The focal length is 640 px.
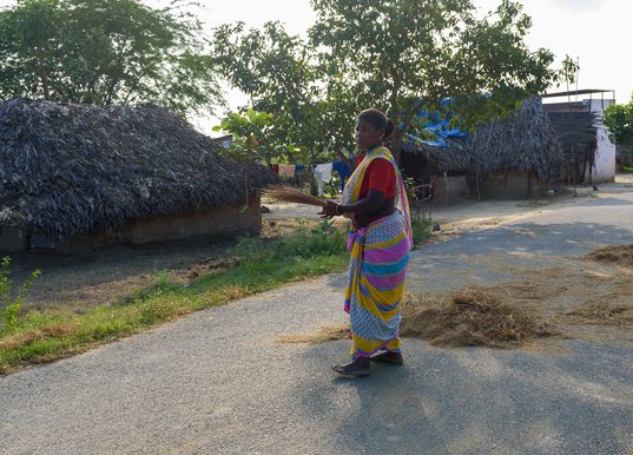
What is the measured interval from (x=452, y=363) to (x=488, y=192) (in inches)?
832

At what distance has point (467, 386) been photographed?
156 inches

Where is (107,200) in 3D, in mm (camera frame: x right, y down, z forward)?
(-3978, -508, 12222)

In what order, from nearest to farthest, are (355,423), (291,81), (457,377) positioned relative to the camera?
(355,423) → (457,377) → (291,81)

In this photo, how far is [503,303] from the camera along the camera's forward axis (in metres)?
5.84

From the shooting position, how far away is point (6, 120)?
41.9ft

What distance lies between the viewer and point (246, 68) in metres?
13.7

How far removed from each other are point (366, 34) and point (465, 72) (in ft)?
7.95

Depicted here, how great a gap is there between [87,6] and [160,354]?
16.8 m

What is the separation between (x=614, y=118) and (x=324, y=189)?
21678 millimetres

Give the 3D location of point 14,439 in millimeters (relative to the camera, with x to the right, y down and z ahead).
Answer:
(-1623, 1138, 3479)

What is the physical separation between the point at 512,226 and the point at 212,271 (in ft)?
22.6

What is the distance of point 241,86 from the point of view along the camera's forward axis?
13.9 metres

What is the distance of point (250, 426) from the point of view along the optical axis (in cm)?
351

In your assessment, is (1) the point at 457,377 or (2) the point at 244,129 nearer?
(1) the point at 457,377

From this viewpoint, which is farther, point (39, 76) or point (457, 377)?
point (39, 76)

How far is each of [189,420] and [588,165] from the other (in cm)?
3272

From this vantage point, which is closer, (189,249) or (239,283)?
(239,283)

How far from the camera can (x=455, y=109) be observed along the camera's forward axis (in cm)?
1455

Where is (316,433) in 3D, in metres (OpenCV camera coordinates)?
(0.00, 1.09, 3.38)

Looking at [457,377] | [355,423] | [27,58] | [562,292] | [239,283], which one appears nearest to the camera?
[355,423]

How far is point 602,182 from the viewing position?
33.6 m

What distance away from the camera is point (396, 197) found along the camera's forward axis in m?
4.22
